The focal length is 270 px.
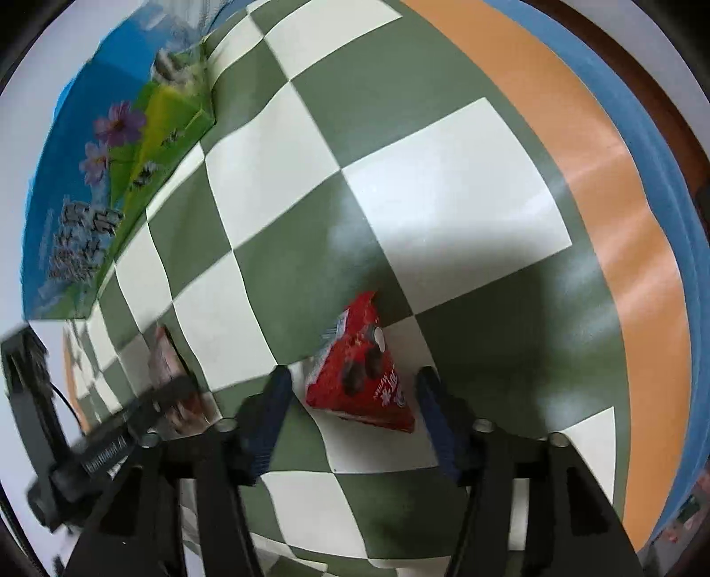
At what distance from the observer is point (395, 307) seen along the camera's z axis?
0.11 metres

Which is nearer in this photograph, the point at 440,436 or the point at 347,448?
the point at 440,436

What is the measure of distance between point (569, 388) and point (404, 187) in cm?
10.6

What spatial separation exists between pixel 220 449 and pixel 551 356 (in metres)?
0.12

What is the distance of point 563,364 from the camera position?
8.2 cm

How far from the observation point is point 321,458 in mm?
129

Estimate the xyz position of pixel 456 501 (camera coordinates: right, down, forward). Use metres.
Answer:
(0.052, 0.103, 0.103)

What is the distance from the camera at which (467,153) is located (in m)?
0.09

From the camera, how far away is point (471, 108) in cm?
8.4

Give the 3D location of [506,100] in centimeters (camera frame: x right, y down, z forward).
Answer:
(6.2, -7.9, 7.7)

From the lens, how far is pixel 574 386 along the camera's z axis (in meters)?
0.08

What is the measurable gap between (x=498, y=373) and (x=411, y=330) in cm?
3.9

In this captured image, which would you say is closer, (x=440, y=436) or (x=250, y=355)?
(x=440, y=436)

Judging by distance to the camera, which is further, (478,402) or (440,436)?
(478,402)

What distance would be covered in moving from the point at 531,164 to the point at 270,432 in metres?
0.14

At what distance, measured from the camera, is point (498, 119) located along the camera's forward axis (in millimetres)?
81

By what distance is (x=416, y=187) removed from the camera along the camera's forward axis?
0.319 ft
